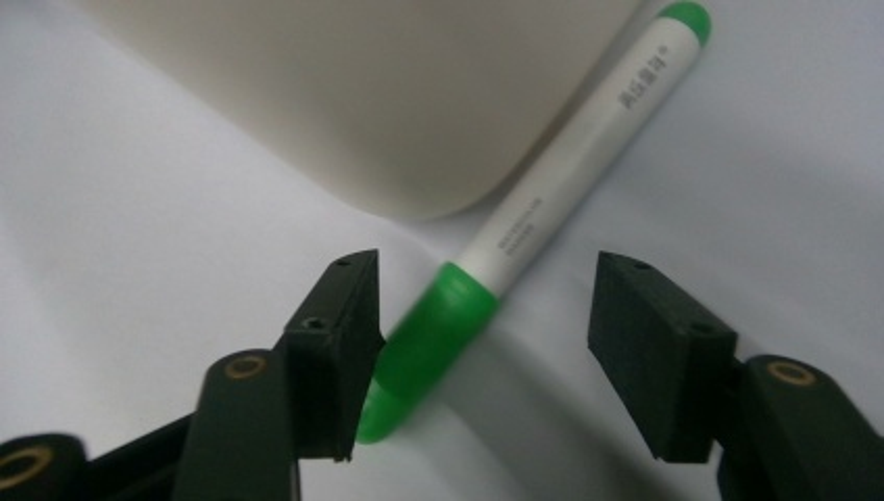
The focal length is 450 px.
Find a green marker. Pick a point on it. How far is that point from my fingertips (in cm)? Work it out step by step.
Where the fingertips would meet: pixel (477, 277), depth ≈ 11.2 cm
Green marker: pixel (449, 316), depth ≈ 10.7 cm
Ahead = object depth - fingertip depth = 10.7 - 11.2 = -0.5 cm
Right of the fingertips ≈ -0.7 cm
Down from the fingertips ≈ 0.9 cm
Total distance = √(ahead² + right² + down²) = √((-0.5)² + (-0.7)² + 0.9²) = 1.2 cm
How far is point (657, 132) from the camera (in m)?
0.118
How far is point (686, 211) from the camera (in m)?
0.110
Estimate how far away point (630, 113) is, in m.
0.111
